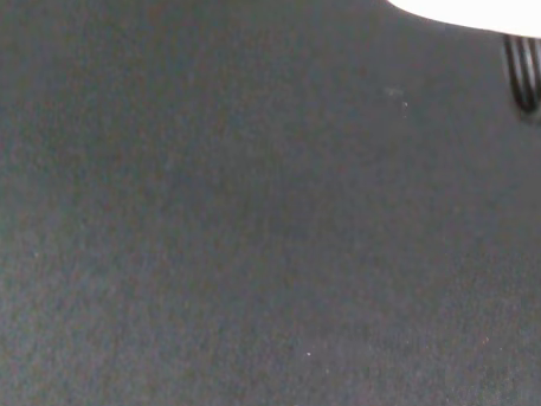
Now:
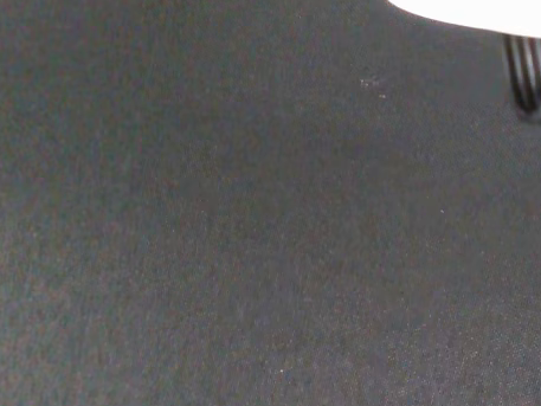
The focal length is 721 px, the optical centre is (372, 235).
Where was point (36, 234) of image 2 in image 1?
[83, 227]
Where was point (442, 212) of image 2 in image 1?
[457, 210]
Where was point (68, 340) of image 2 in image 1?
[112, 324]
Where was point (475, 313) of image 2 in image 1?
[487, 303]
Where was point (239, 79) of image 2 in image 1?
[273, 87]
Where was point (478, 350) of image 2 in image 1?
[489, 337]
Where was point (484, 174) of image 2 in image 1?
[497, 176]
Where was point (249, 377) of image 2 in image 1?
[278, 359]
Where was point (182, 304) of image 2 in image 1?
[218, 292]
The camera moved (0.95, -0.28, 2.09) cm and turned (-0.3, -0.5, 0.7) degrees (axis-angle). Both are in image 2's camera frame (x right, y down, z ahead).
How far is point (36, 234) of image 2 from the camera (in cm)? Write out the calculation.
Match in image 1: (83, 227)
Lens distortion: small
Corrected for the turn = (83, 227) rotated by (0.3, 0.5, -0.7) degrees = (90, 227)
Shift in x = 90 - 36 = 54 px
Pixels from centre = 90 - 372 = -282 px
Depth = (focal length * move right - pixels from centre * move ahead) / shift = (721 * 0.95 - (-282) * 2.09) / 54 = (684.95 - (-589.38)) / 54 = 1274.33 / 54 = 23.6 cm
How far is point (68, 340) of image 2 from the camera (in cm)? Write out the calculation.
Match in image 1: (112, 324)
Lens distortion: small
Corrected for the turn = (112, 324) rotated by (0.3, 0.5, -0.7) degrees = (120, 323)
Shift in x = 120 - 68 = 52 px
Pixels from centre = 120 - 372 = -252 px
Depth = (focal length * move right - pixels from centre * move ahead) / shift = (721 * 0.95 - (-252) * 2.09) / 52 = (684.95 - (-526.68)) / 52 = 1211.63 / 52 = 23.3 cm
